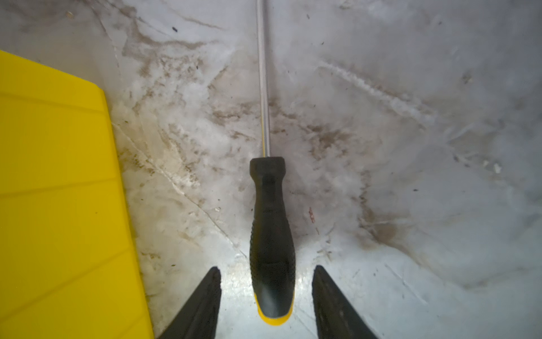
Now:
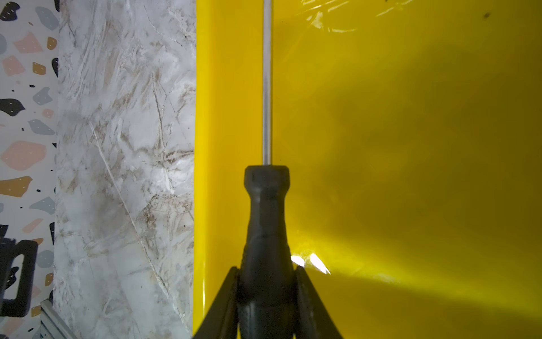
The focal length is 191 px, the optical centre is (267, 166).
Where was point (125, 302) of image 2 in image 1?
out of view
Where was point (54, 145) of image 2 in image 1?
out of view
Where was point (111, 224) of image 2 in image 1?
out of view
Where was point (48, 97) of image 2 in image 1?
out of view
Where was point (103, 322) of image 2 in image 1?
out of view
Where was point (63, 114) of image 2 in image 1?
out of view
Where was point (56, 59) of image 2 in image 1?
out of view
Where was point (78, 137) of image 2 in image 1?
out of view
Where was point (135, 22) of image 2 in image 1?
out of view
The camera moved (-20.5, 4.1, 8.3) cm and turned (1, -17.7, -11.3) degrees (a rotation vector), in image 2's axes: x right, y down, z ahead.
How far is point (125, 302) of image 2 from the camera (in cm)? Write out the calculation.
Match in image 1: out of view, so can't triangulate
Depth by eye ≈ 26.6 cm
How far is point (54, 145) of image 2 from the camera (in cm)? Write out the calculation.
Match in image 1: out of view, so can't triangulate
Depth by eye ≈ 43.6 cm
